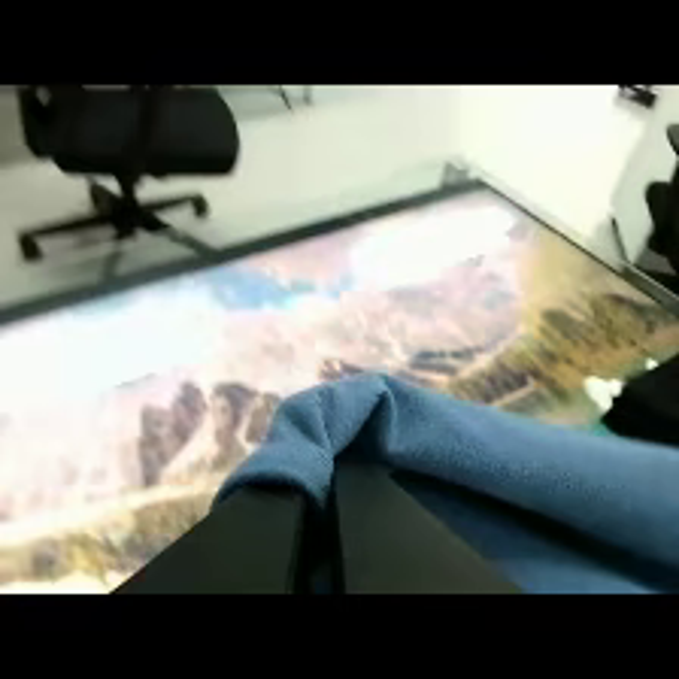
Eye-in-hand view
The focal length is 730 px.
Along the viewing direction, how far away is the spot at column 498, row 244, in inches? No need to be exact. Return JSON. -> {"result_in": 53}
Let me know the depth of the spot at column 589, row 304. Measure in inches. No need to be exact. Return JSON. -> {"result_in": 49}
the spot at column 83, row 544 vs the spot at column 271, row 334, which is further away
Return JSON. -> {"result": "spot at column 271, row 334"}
